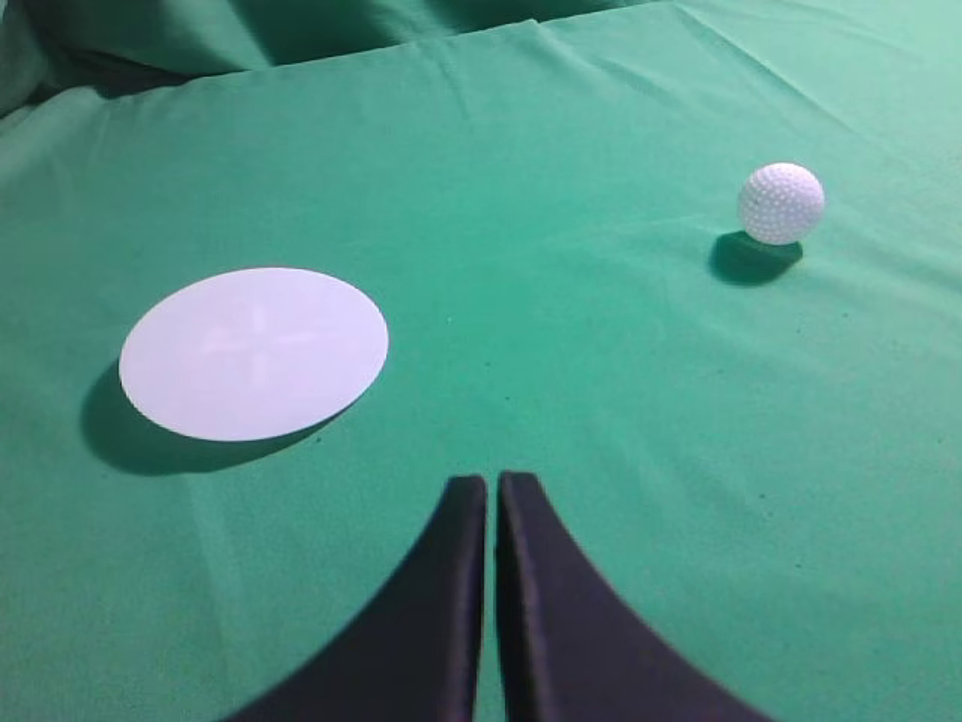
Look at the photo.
how much do i slide the jaws over and up or down so they're lined up on the golf ball
Answer in centimeters. A rough figure will do.
right by 14 / up by 0
If the gripper were to line up with the white round plate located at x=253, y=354, would it shift left or right?
left
How far does the golf ball lie from the point of view of this shot in centimeters? A rough figure will do. Number only.
35
